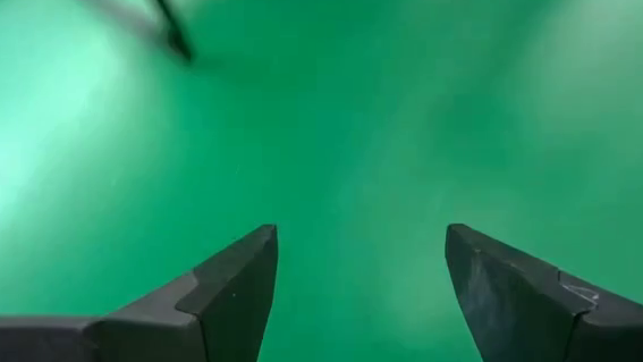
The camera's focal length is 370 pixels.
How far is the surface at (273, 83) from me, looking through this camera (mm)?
About 267 mm from the camera.
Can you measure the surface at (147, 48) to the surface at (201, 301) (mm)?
The distance is about 275 mm.
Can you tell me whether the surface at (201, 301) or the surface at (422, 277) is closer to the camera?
Closer: the surface at (201, 301)
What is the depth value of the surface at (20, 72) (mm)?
274 mm or so.
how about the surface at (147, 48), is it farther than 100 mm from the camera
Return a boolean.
true
